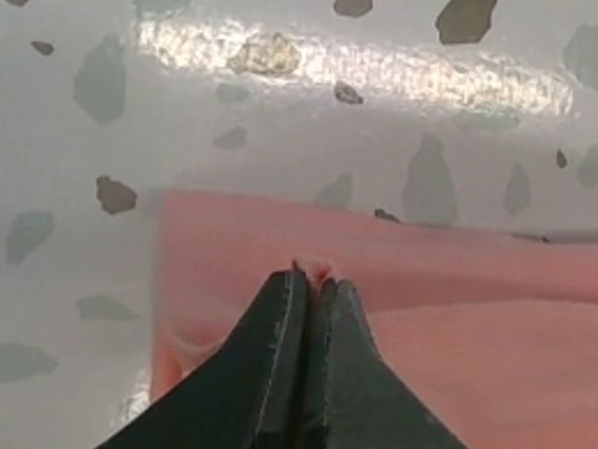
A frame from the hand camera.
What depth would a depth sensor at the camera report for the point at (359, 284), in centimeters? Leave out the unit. 24.1
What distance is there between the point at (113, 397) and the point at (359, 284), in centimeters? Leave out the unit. 6.9
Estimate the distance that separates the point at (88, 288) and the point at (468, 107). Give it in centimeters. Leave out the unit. 11.1
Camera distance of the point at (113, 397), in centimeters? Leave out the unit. 23.7
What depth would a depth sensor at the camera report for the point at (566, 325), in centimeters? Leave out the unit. 25.2
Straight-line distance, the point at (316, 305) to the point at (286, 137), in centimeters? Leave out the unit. 11.0
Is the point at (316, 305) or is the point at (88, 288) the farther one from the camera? point at (88, 288)
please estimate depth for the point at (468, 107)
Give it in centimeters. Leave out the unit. 24.5
